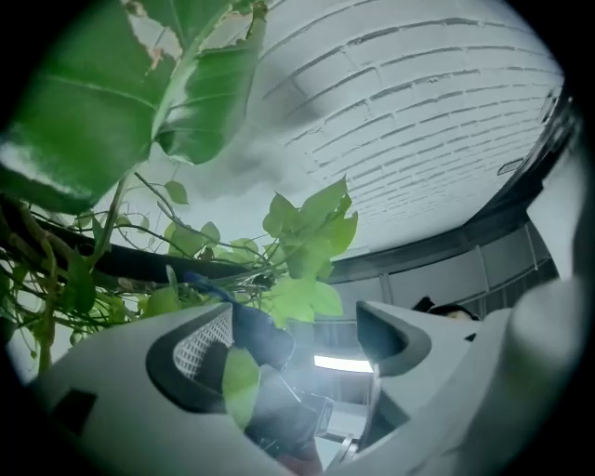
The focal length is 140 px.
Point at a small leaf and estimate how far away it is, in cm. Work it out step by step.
Position in the image: (325, 301)
Edge pixels: (324, 314), (332, 287)
Size in the image = √((332 - 324)² + (314 - 287)²) = 28 px
Real size ≈ 10.7 cm
Distance from the camera = focal length × real size / size in the image = 140 × 10.7 / 28 = 53.5 cm
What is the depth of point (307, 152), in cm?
38.1
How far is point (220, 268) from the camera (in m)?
0.317
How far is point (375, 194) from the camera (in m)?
0.605
